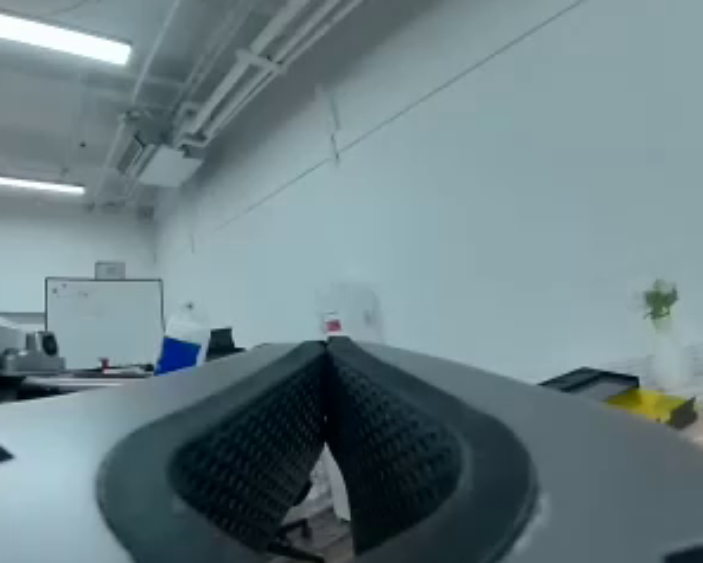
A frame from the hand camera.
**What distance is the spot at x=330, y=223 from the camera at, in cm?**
Somewhere near 230.8 centimetres.

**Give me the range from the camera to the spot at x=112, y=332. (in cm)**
It's roughly 322.3 centimetres from the lens.

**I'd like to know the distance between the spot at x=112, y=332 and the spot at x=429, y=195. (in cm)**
Roughly 325.1 centimetres in a straight line.

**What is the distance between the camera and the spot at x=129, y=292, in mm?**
3379 millimetres from the camera.

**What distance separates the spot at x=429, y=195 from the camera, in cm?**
Maybe 175.9 centimetres.

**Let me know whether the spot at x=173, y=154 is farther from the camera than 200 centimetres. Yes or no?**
Yes

